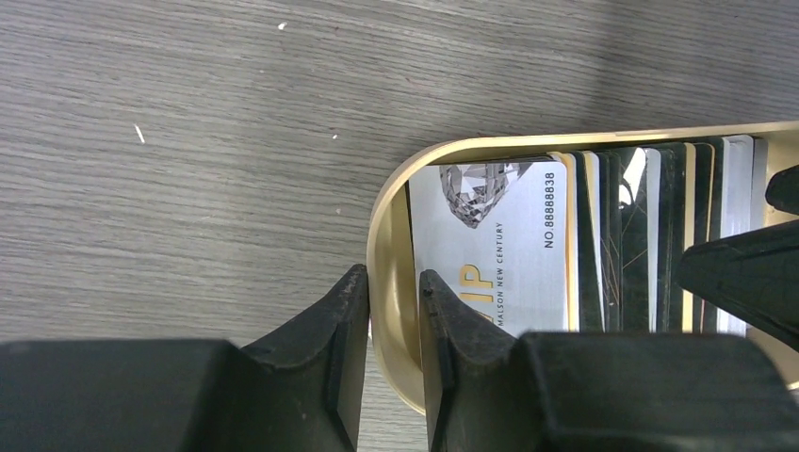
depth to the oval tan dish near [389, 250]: 15.2 cm.
